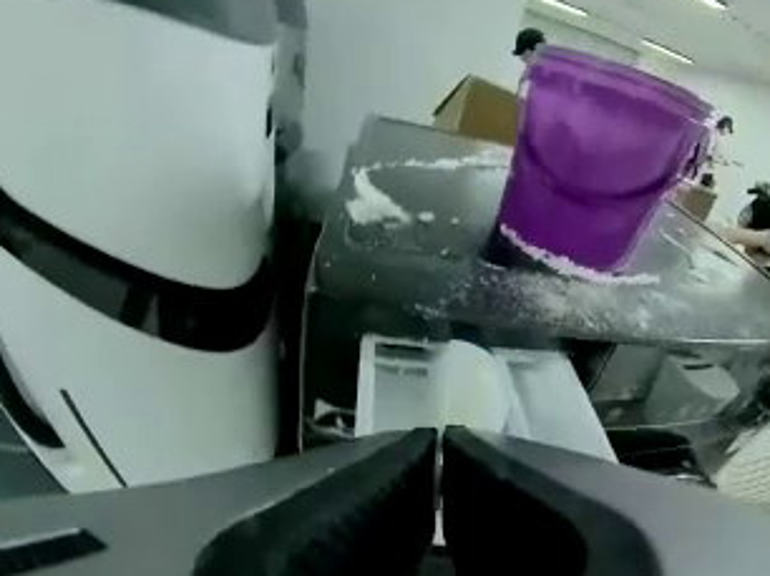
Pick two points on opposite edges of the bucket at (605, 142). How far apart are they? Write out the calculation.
Physical size ≈ 12.9 cm
Opposite edges: (519, 138), (669, 188)
Size in pixels = √((669 − 519)² + (188 − 138)²) = 158 px
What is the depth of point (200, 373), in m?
0.424
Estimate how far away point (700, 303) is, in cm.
31.7
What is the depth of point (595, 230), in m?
0.298
